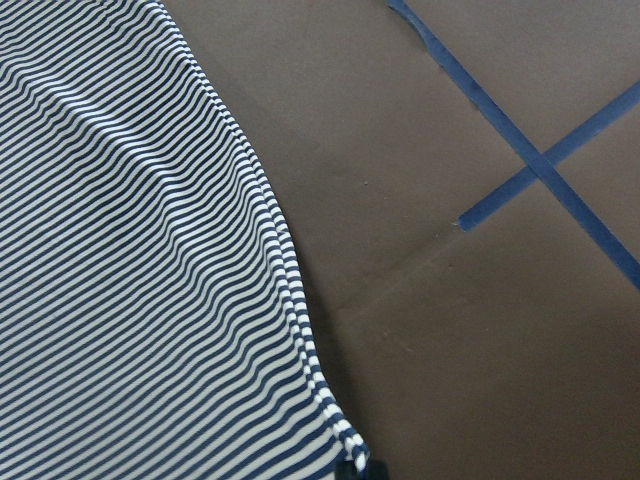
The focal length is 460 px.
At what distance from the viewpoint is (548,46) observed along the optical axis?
284 mm

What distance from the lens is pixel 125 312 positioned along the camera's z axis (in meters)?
0.275

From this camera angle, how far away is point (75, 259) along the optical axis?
286mm

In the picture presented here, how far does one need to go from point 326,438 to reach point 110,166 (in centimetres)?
21.3

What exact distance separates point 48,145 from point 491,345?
0.305 meters

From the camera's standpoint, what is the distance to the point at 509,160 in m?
0.276

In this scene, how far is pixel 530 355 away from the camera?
0.843 ft

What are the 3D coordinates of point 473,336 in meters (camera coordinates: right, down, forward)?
(0.086, 0.056, 0.262)

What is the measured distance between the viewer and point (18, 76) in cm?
31.9

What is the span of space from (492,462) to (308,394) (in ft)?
0.389

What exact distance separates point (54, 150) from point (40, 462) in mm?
190

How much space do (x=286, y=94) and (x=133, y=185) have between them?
11.4 cm

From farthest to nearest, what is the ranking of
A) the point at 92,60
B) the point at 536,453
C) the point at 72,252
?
the point at 92,60 → the point at 72,252 → the point at 536,453

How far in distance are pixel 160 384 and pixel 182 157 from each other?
0.138 m

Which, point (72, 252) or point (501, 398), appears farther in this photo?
point (72, 252)

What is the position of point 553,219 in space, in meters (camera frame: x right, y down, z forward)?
(0.134, -0.011, 0.267)

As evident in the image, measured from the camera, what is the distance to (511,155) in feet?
0.907

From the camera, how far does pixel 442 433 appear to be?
0.257m

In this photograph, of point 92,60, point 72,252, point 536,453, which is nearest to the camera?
point 536,453

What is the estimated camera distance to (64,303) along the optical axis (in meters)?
0.280

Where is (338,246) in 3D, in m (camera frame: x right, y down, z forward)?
(0.010, 0.005, 0.282)

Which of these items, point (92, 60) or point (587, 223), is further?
point (92, 60)
